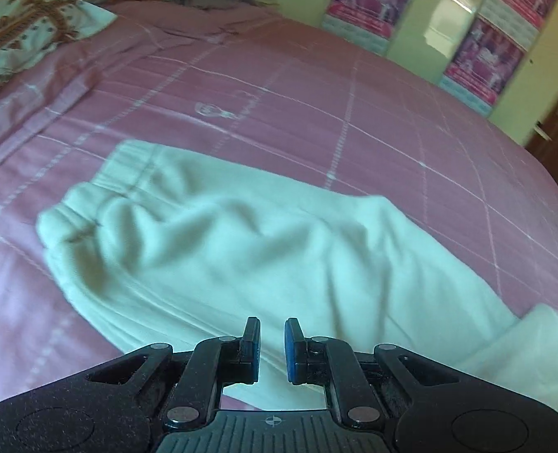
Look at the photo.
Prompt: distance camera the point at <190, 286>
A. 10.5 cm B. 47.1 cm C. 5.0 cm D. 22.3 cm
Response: D

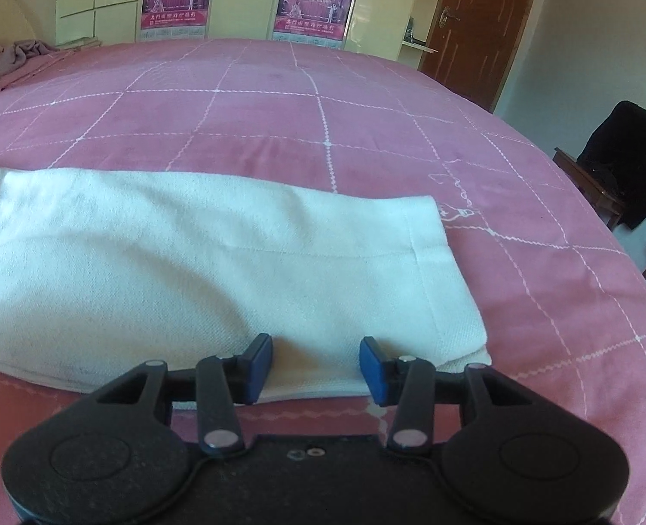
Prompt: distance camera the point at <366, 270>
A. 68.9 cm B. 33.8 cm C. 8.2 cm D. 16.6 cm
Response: D

